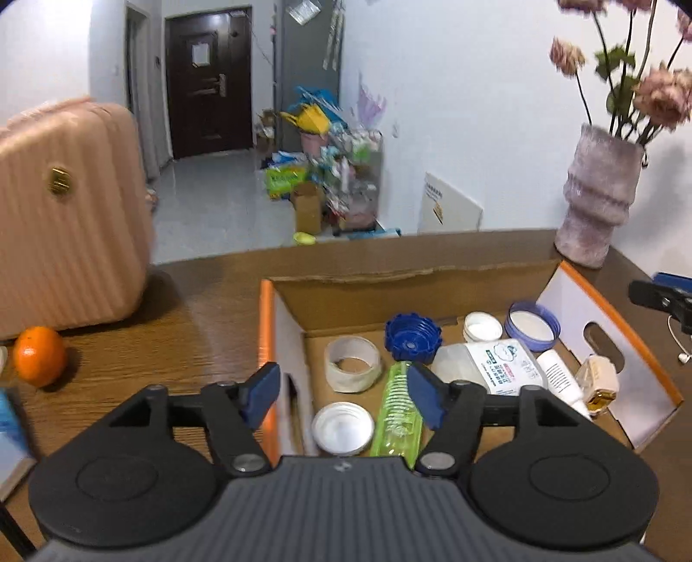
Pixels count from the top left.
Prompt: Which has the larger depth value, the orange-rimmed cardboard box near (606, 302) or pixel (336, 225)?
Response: Pixel (336, 225) is more distant.

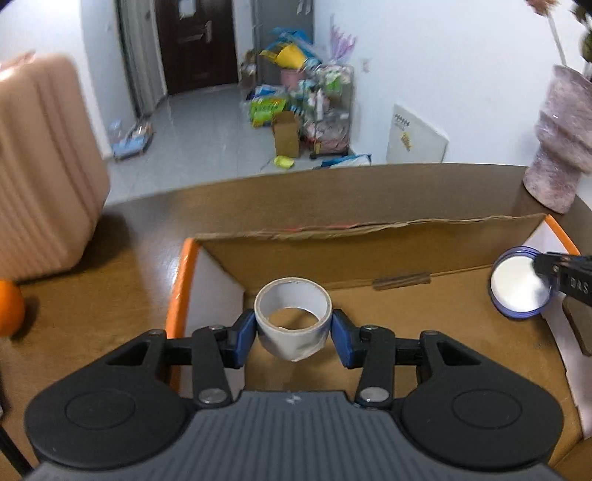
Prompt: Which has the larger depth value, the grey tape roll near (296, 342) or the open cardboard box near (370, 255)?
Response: The open cardboard box is more distant.

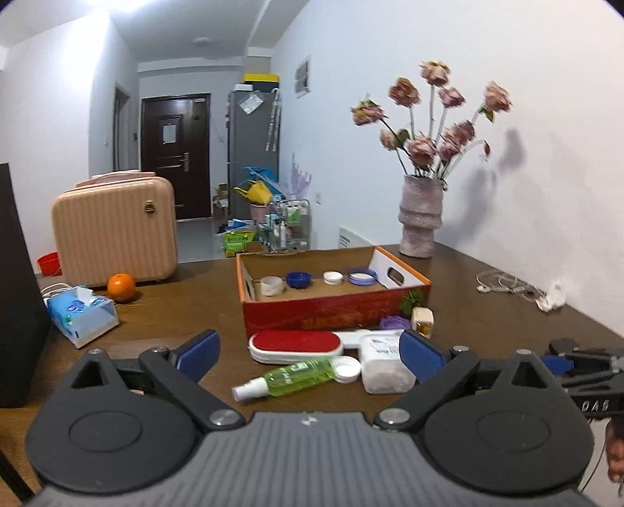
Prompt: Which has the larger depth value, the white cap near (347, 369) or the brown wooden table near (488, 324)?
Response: The brown wooden table is more distant.

